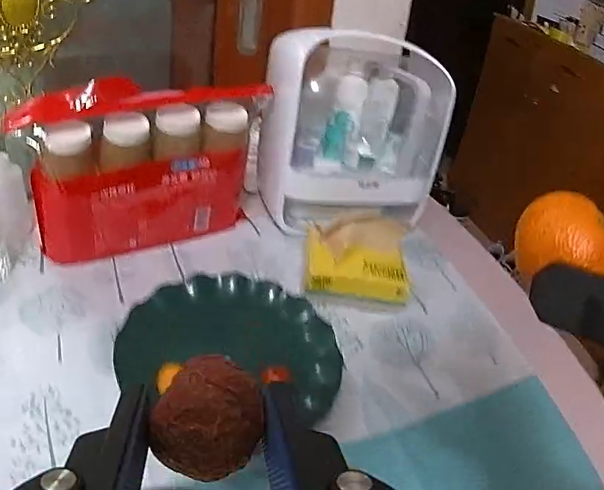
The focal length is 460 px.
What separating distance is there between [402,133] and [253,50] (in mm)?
272

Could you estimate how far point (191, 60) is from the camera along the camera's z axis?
69.2cm

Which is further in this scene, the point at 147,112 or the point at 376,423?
the point at 147,112

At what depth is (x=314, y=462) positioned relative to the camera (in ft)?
0.288

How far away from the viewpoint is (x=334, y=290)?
577 millimetres

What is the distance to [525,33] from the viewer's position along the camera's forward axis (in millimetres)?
1835

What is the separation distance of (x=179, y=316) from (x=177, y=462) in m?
0.427

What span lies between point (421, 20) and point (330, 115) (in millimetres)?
2616

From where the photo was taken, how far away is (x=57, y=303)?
49.7 cm

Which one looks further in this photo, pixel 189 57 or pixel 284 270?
pixel 189 57

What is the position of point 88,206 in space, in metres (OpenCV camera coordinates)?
(-0.251, -0.049, 0.502)

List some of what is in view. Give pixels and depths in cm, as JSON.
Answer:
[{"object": "dark green plate", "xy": [228, 324], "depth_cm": 52.0}, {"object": "round brown rough-skinned fruit", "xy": [205, 418], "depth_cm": 9.9}, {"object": "yellow tissue pack", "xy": [356, 268], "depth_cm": 57.2}, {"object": "white cabinet box", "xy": [358, 145], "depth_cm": 65.5}]

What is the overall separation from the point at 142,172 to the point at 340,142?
1.027ft

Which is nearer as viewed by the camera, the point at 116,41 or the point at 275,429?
the point at 275,429

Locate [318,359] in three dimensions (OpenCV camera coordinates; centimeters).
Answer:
(2.0, 12.5, 49.4)

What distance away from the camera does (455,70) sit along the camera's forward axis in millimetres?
2769

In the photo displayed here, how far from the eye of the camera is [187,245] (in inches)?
24.89

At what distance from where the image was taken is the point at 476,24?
253.6 centimetres
